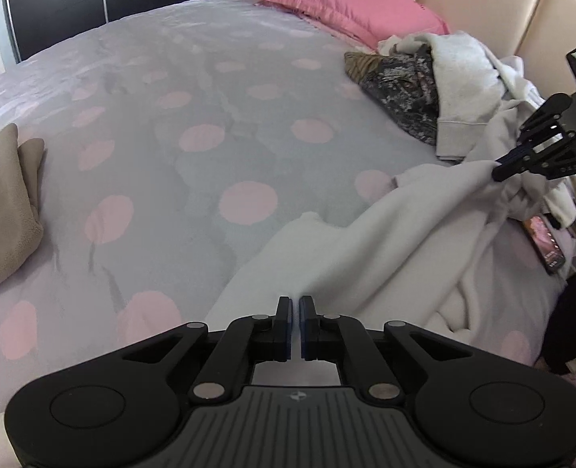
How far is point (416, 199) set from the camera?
227 millimetres

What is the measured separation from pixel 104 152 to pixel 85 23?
2.041m

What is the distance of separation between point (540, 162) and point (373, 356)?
27.5 cm

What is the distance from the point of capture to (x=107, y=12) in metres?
1.374

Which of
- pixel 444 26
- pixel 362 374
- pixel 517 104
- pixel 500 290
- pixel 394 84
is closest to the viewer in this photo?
pixel 362 374

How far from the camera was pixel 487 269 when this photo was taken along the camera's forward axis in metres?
0.312

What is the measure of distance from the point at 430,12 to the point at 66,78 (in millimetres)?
1228

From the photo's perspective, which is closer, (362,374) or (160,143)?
(362,374)

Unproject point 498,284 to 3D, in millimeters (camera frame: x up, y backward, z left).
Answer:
(-66, -308, -269)

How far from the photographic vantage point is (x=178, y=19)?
0.847 meters

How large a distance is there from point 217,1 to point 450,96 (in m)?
1.234

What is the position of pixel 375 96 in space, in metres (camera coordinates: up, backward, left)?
(0.267, -0.514, -0.168)

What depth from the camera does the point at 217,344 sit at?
0.083 metres

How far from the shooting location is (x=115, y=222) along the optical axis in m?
0.308

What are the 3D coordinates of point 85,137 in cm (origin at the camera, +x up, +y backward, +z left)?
(16.3, -40.3, 35.0)

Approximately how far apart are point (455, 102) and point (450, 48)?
130 mm

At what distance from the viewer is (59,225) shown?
29.5cm

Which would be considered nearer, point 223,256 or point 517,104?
point 223,256

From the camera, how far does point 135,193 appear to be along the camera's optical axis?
33.7 cm

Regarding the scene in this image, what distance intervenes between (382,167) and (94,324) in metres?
0.414

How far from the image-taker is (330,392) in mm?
60

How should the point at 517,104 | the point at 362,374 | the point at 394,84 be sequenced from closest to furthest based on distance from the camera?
1. the point at 362,374
2. the point at 517,104
3. the point at 394,84

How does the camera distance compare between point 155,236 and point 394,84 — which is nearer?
point 155,236
